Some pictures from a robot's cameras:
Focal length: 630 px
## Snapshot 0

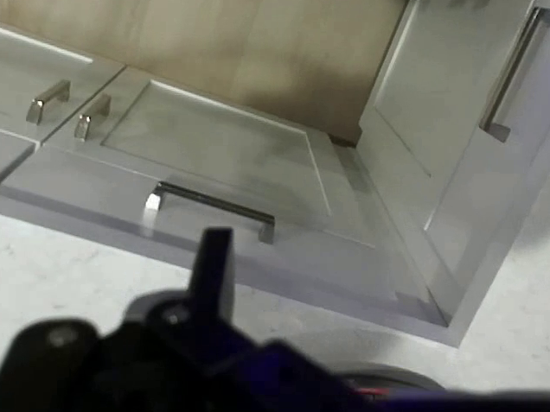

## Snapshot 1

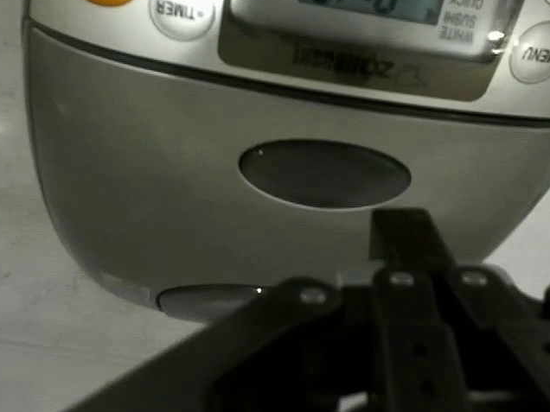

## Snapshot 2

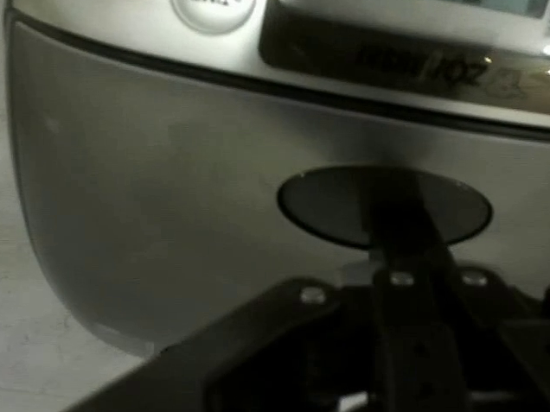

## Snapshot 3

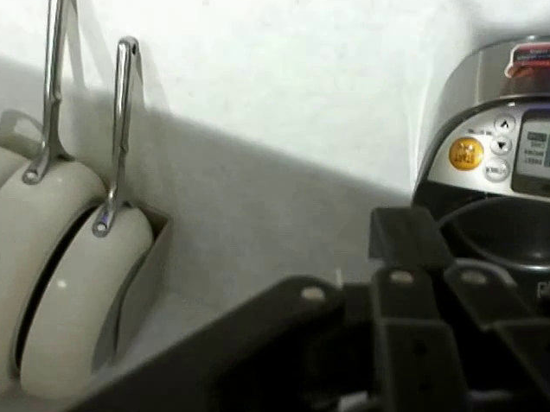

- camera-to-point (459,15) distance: 0.573 m
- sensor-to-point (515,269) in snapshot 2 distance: 0.193 m
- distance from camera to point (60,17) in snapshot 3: 0.684 m
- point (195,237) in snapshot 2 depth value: 0.182 m
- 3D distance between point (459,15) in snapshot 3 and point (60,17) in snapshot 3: 0.418 m
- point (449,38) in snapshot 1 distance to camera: 0.190 m
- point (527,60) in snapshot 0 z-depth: 0.678 m
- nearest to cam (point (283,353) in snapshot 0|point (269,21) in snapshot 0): point (283,353) in snapshot 0
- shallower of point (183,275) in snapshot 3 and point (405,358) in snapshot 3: point (405,358) in snapshot 3
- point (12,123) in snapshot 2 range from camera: 0.173 m
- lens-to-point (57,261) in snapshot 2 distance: 0.206 m
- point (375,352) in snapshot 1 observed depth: 0.100 m
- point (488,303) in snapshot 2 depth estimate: 0.118 m
